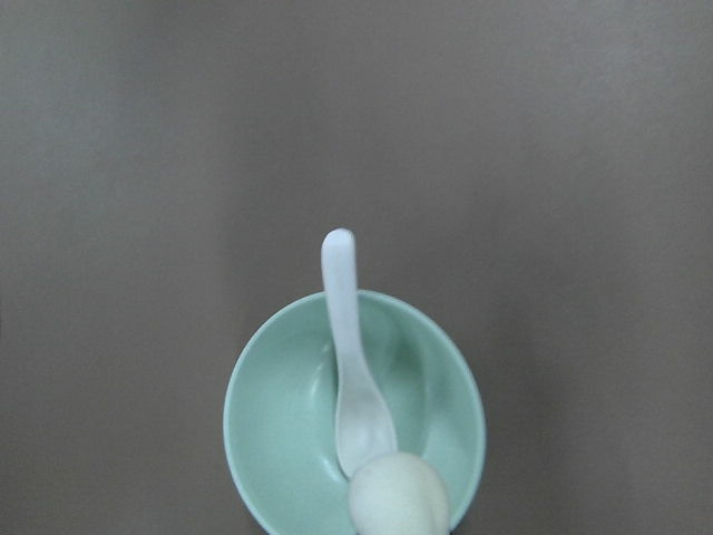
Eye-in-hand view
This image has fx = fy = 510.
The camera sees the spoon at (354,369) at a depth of 0.282 metres.
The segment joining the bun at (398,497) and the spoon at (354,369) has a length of 0.117 metres.
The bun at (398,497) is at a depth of 0.167 metres.
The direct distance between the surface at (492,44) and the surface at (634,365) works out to 0.206 metres.
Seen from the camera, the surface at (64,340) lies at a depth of 0.381 metres.
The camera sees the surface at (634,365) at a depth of 0.271 metres.
